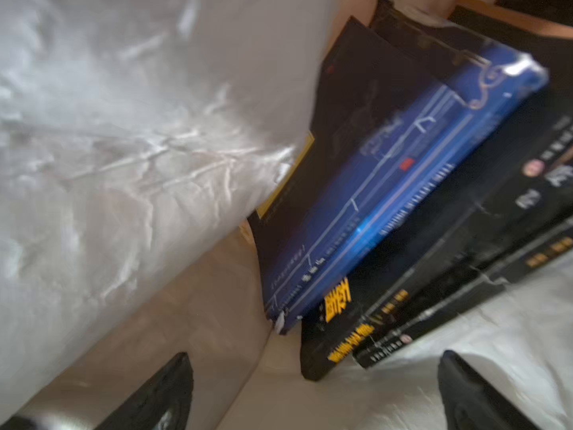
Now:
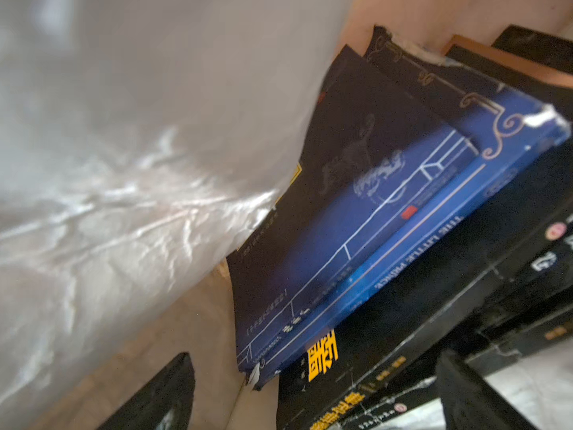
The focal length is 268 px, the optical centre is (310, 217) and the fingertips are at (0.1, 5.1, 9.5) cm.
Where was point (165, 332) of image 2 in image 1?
[202, 287]
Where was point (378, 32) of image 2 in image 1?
[381, 0]
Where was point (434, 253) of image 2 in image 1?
[432, 199]
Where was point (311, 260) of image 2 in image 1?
[324, 216]
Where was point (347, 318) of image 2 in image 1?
[357, 264]
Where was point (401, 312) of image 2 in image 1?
[403, 253]
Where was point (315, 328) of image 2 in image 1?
[330, 276]
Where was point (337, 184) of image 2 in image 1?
[345, 148]
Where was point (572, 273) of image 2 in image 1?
[553, 206]
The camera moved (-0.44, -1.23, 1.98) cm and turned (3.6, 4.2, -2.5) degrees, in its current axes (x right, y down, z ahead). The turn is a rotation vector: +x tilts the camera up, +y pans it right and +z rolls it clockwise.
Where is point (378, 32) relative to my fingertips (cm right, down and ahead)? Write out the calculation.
Match in image 1: (381, 0)
Lens distortion: small
With the camera's turn undone = (381, 0) rotated by (-3.6, -4.2, 2.5) degrees = (366, 33)
Shift in x = 366 - 378 = -12 px
Pixels from centre = 366 - 310 = 56 px
Depth = (focal length × move right - pixels from centre × move ahead) / shift = (268 × (-0.44) - 56 × 1.98) / (-12) = (-117.92 - 110.88) / (-12) = -228.8 / (-12) = 19.1 cm
Right of the camera ≈ 4.8 cm
Down from the camera ≈ -12.3 cm
From the fingertips = (right, down, depth) - fingertips = (4.8, -12.3, 19.1) - (0.1, 5.1, 9.5) = (4.7, -17.4, 9.6) cm
Between the fingers? no
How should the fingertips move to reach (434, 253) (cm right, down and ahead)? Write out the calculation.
Match in image 1: (432, 199)
Lens distortion: small, but non-square pixels can throw off triangulation
Estimated depth ≈ 12.1 cm
Right of the camera = (x - centre x) × depth / focal length = (434 - 310) × 12.1 / 268 = 5.6 cm
Down from the camera = (y - centre y) × depth / focal length = (253 - 217) × 12.1 / 268 = 1.6 cm
From the fingertips = (right, down, depth) - fingertips = (5.6, 1.6, 12.1) - (0.1, 5.1, 9.5) = (5.5, -3.5, 2.6) cm
Between the fingers? no
